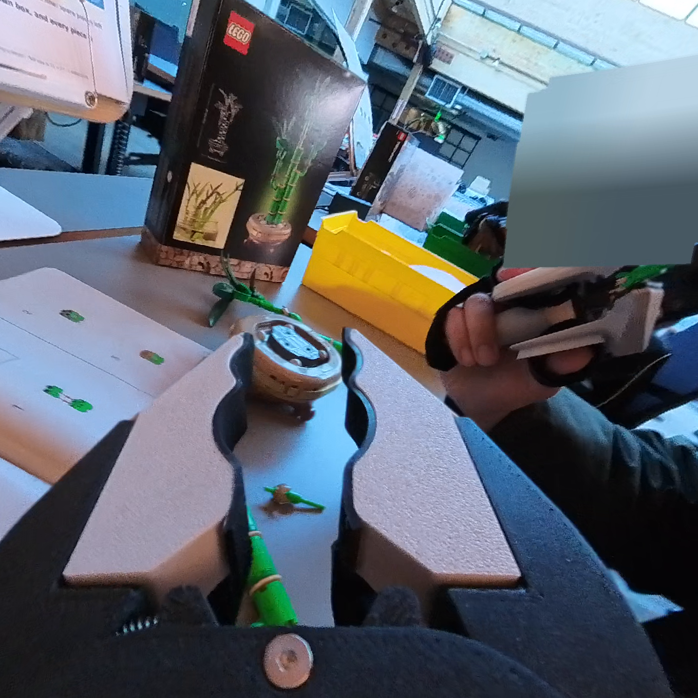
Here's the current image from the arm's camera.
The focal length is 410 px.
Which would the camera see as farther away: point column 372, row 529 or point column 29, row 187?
Point column 29, row 187, I'd say.

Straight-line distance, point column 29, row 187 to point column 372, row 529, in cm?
Around 60.4 cm.

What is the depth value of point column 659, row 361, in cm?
Estimated at 112.1 cm.

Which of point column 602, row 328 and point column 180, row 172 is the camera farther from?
point column 180, row 172

